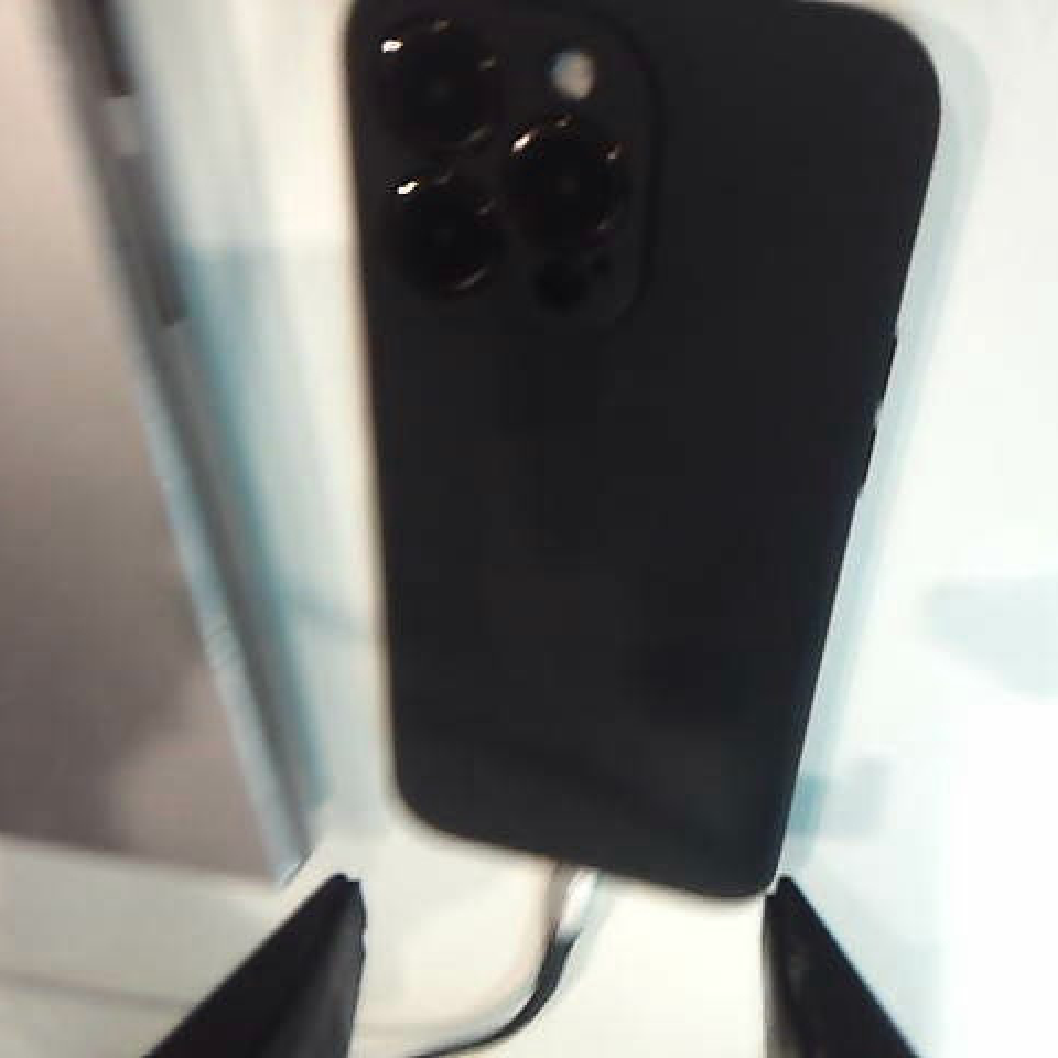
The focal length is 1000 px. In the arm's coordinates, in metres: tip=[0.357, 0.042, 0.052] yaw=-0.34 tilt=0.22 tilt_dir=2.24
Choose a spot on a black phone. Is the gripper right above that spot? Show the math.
Black phone: pixel (627, 444)
Spot straight below the gripper: (701, 572)
Offset right in the image: about -0.012 m
Offset up in the image: about 0.021 m
Image right, in the arm's axes = (cos(yaw), sin(yaw)) = (cos(-0.34), sin(-0.34)) = (0.943, -0.333)
Image up, in the arm's axes = (-sin(yaw), cos(yaw)) = (0.333, 0.943)
Move = offset right * image right + offset up * image up = -0.012 * (0.943, -0.333) + 0.021 * (0.333, 0.943) = (-0.004, 0.024) m
Goal = tip + move = (0.357, 0.042) + (-0.004, 0.024) = (0.353, 0.066) m
Length of the move = sqrt((-0.004)^2 + 0.024^2) = 0.024 m
Lined up (within 0.02 m)? 0.024 >= 0.02, so no
